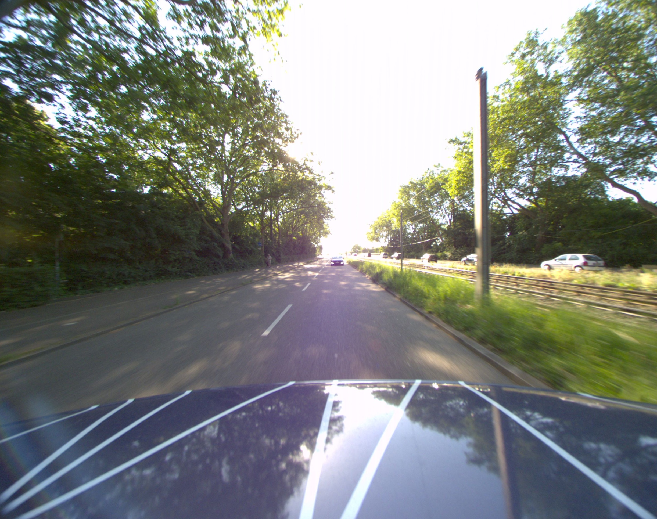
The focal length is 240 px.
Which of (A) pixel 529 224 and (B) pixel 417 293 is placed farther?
(A) pixel 529 224

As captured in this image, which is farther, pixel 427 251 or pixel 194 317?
pixel 427 251

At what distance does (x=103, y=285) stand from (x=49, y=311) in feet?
17.0

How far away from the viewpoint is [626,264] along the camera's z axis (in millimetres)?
18465

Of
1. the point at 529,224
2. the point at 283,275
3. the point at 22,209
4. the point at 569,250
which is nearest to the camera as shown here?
the point at 22,209

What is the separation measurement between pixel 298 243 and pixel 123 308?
52.8m

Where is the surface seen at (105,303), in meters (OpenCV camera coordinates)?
(-8.24, 1.61, 9.36)

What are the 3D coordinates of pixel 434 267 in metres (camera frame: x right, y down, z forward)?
(11.03, 0.82, 25.04)

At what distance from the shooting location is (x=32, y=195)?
32.7 ft

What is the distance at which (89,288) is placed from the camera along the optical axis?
12138 millimetres

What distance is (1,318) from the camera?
7173mm

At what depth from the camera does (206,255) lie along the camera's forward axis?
20.6 metres

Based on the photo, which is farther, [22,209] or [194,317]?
[22,209]

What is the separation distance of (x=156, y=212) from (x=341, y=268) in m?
17.6

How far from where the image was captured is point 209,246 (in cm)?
2019

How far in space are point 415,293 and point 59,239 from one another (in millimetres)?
14674

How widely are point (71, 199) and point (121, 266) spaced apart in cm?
387

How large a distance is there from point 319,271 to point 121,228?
14.8 meters

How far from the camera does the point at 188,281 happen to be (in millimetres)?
16534

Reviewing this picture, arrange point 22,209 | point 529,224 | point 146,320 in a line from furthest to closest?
point 529,224 → point 22,209 → point 146,320

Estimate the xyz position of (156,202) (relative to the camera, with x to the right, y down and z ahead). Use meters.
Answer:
(-11.71, -3.90, 17.10)

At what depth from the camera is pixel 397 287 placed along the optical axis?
901 cm

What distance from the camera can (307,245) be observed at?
223ft
